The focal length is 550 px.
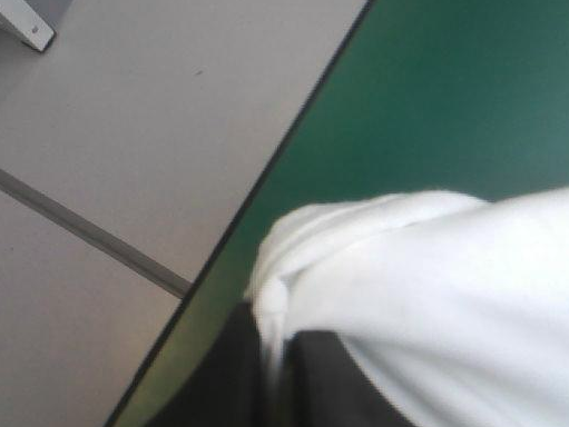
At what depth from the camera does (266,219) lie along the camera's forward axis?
200mm

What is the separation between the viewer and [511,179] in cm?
19.4

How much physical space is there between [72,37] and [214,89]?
0.215ft

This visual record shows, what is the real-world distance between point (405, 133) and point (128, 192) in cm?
10.6

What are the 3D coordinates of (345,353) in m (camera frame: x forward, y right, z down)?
(0.095, 0.010, 0.024)

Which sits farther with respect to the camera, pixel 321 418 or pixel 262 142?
pixel 262 142

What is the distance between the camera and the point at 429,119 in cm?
20.3

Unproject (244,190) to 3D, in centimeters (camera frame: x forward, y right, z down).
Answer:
(20.4, -1.5, -0.9)

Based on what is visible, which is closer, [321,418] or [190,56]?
[321,418]

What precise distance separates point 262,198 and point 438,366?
95 mm

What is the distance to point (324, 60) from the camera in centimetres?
21.5

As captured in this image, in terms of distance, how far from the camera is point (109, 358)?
0.635ft

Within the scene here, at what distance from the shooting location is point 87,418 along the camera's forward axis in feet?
0.621

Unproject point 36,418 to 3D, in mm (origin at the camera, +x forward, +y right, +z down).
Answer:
(191, -85, 70)

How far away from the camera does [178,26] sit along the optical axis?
0.224m

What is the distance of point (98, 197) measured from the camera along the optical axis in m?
0.208

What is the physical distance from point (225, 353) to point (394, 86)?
144 mm

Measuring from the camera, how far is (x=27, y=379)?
194 mm

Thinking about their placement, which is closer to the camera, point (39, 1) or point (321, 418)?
point (321, 418)

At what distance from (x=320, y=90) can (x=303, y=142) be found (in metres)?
0.023

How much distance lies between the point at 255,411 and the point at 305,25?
0.558 feet
